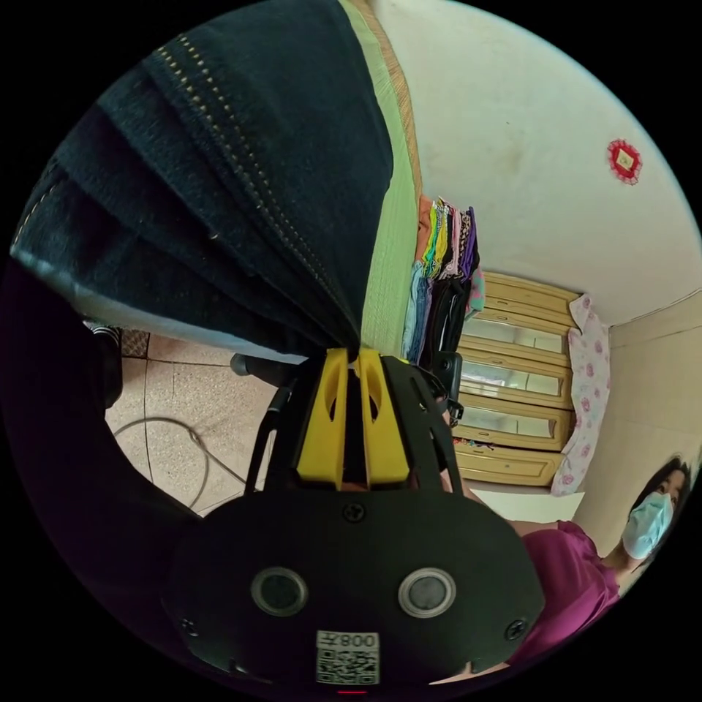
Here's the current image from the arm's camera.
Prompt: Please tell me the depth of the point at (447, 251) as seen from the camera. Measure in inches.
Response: Close to 39.8 inches.

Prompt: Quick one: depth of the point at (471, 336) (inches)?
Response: 76.0 inches or so.

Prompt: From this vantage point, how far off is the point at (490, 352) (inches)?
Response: The camera is 72.6 inches from the point at (490, 352).

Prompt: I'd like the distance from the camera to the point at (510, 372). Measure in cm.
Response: Looks like 175.6 centimeters.

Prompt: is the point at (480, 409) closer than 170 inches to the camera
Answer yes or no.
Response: Yes.

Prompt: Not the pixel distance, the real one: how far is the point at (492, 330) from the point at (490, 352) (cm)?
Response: approx 22.6 centimeters

